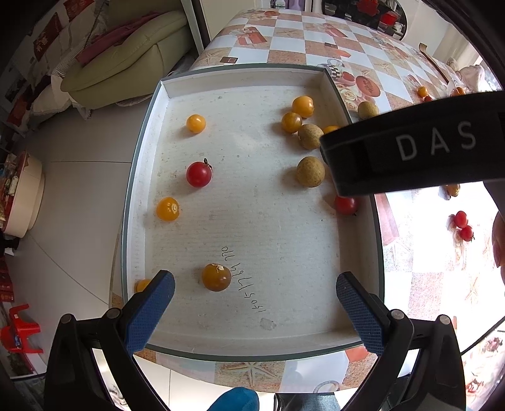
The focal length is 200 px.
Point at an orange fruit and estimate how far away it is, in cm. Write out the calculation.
Location: (216, 277)
Edges: (201, 274), (231, 281)
Size in pixels = √((231 - 201)² + (281 - 274)²) = 31 px
True size ≈ 2.3 cm
Distance from the camera = focal length · true size / size in pixels = 200 · 2.3 / 31 = 14.8 cm
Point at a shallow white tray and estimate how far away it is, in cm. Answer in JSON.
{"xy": [240, 335], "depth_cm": 14.4}
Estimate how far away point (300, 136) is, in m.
0.17
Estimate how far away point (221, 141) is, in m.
0.19
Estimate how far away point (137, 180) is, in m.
0.16
